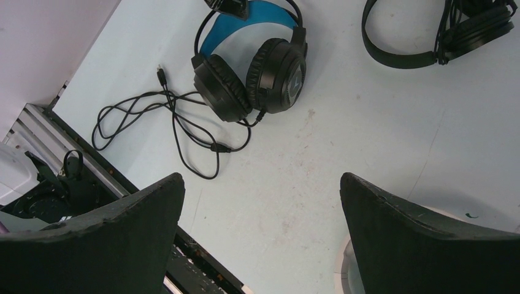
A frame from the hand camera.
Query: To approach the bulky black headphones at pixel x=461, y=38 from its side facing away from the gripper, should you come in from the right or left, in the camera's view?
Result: right
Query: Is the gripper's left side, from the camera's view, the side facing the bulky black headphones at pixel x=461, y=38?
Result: no
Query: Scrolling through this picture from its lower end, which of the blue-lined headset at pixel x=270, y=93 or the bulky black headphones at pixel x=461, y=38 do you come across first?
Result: the blue-lined headset
